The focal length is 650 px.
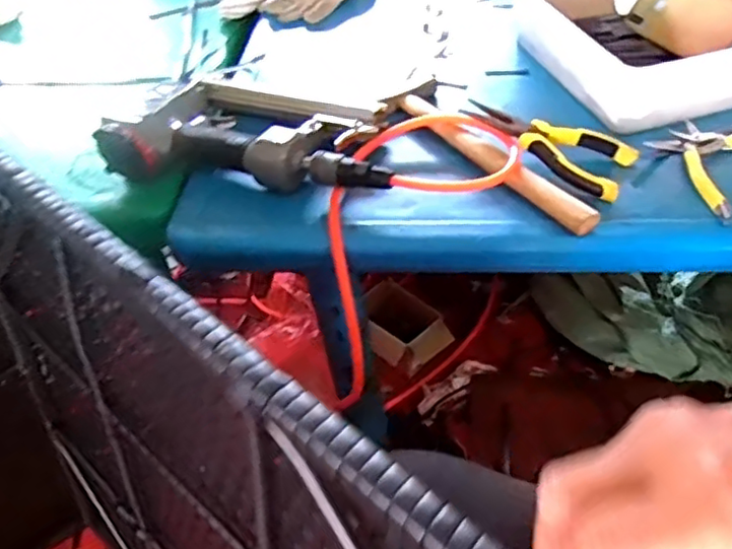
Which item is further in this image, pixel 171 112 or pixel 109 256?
pixel 171 112

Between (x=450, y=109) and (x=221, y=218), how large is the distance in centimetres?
28.2

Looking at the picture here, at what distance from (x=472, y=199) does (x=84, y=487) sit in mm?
599

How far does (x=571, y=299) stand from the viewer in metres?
1.01

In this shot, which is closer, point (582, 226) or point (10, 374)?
point (582, 226)

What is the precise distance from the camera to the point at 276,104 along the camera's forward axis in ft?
2.21

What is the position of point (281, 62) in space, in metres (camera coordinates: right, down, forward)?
(-0.099, -0.250, 0.765)

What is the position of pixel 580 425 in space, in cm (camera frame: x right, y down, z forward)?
(32.9, 23.2, 99.1)

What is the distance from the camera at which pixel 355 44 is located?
799 mm

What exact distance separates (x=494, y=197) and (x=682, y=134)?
0.20 m

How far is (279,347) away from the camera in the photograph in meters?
0.91

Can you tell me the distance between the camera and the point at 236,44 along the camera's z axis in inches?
33.77

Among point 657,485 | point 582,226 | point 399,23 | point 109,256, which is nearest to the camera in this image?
point 657,485

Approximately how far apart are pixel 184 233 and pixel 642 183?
16.12 inches

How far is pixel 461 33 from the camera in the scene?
801 millimetres

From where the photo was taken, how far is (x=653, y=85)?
1.979ft

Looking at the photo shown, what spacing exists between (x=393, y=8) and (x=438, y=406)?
57.9 centimetres

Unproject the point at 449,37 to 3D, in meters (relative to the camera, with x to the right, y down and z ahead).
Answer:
(0.103, -0.293, 0.795)

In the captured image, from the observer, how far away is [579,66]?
645 millimetres

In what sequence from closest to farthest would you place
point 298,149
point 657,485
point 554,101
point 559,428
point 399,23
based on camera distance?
point 657,485 → point 298,149 → point 554,101 → point 399,23 → point 559,428

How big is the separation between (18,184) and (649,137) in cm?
53.1

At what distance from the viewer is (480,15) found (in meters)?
0.84

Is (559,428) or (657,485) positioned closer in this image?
(657,485)
